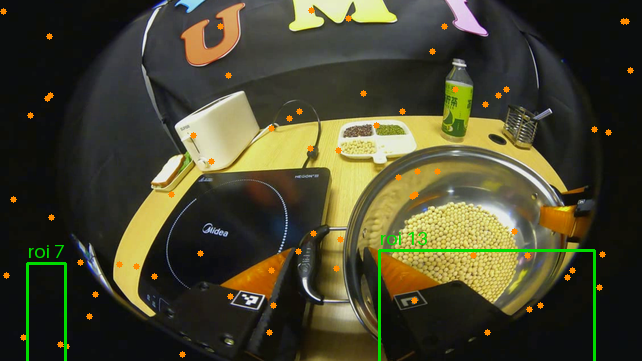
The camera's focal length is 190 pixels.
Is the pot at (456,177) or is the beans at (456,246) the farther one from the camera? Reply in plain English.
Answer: Between the beans at (456,246) and the pot at (456,177), the one that lies farther from the camera is the pot.
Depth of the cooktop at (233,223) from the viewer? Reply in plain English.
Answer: From the viewpoint of this photo, the cooktop at (233,223) is 18.9 cm away.
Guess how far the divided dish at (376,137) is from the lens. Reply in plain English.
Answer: From where the picture was taken, the divided dish at (376,137) is about 33.1 cm away.
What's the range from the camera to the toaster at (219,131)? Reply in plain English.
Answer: Along the camera's viewing axis, the toaster at (219,131) is 33.6 cm out.
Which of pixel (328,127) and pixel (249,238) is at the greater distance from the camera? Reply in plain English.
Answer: Between pixel (249,238) and pixel (328,127), the one that lies farther from the camera is pixel (328,127).
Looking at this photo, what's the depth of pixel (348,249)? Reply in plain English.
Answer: The estimated depth of pixel (348,249) from the camera is 12.8 cm.
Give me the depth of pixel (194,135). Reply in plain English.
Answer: Looking through the camera, pixel (194,135) is about 30.6 cm away.
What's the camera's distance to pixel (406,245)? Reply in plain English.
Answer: From the lens, pixel (406,245) is about 17.2 cm away.
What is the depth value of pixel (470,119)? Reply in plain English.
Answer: From the look of it, pixel (470,119) is 35.5 cm from the camera.
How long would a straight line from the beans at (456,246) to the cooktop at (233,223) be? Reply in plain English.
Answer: The actual distance between the beans at (456,246) and the cooktop at (233,223) is close to 25.4 cm.
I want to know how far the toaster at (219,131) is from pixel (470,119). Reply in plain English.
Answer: The toaster at (219,131) and pixel (470,119) are 64.5 cm apart.
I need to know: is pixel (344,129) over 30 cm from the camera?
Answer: yes
